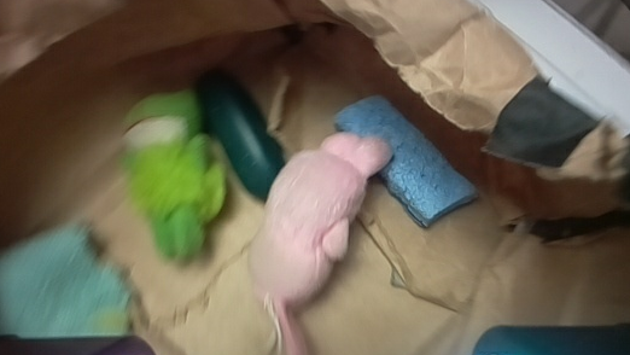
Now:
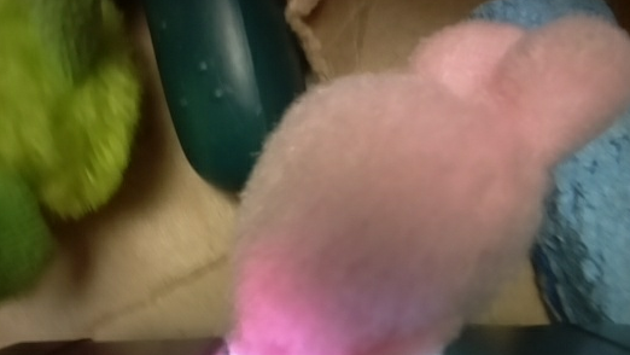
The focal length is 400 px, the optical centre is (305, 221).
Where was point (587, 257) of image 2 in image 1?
[404, 191]
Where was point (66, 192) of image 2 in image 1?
[205, 212]
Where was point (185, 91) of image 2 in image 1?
[239, 167]
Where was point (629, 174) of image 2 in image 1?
[410, 155]
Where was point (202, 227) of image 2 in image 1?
[254, 219]
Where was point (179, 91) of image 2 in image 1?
[237, 167]
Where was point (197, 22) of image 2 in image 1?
[238, 142]
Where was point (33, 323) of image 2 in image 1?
[193, 273]
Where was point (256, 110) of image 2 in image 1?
[265, 167]
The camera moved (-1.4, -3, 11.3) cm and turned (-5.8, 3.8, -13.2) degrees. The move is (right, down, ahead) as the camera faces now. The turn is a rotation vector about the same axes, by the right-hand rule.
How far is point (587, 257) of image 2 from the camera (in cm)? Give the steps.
In image 1: (404, 191)
Lens distortion: too large to triangulate
Depth ~ 6.9 cm
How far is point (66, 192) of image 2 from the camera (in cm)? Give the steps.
In image 1: (205, 212)
Lens distortion: small
Without the rotation = (205, 212) rotated by (5.8, -3.8, 13.2) degrees = (185, 145)
Parallax in x = 185 - 66 = 119 px
Pixels from centre = 185 - 305 = -120 px
Depth = (focal length * move right - pixels from centre * move ahead) / parallax = (400 * (-1.4) - (-120) * 11.3) / 119 = (-560 - (-1356)) / 119 = 796 / 119 = 6.7 cm
